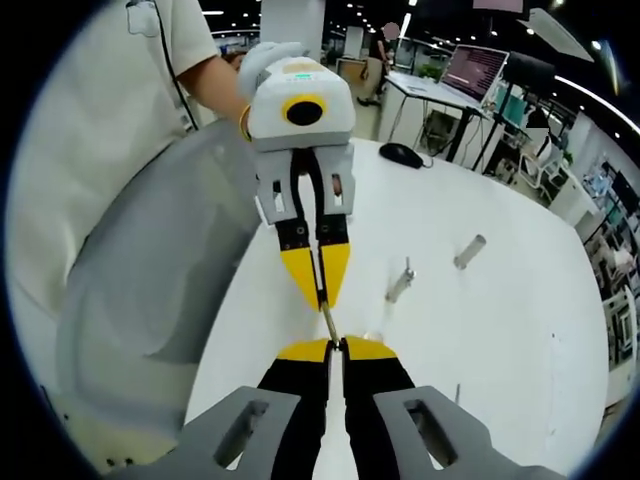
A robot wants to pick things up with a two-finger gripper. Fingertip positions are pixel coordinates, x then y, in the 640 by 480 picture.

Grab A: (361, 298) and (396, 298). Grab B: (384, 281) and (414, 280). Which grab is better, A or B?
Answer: B

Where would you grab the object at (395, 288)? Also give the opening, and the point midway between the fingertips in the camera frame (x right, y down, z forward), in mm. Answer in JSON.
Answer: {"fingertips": [[380, 266], [419, 303]], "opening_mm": 64, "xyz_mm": [79, 46, 229]}

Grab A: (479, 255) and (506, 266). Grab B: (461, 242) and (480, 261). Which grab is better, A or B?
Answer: B

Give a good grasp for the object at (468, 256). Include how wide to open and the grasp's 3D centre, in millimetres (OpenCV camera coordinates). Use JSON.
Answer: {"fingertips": [[462, 242], [479, 261]], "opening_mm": 40, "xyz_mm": [210, 12, 267]}

